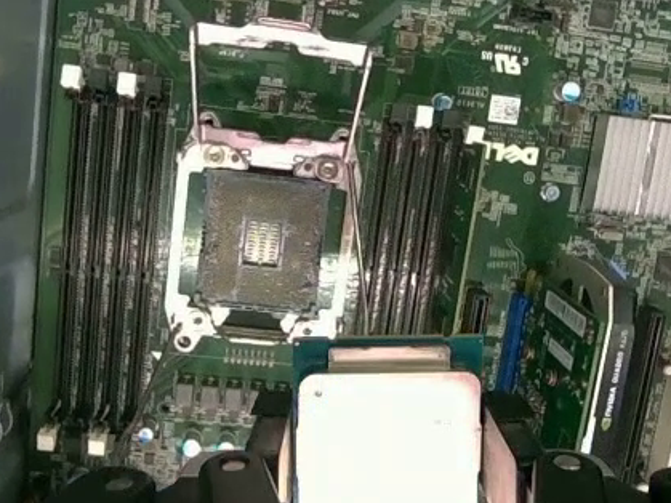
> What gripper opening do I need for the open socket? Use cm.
7.4 centimetres
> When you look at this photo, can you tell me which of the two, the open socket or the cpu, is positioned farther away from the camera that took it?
The open socket
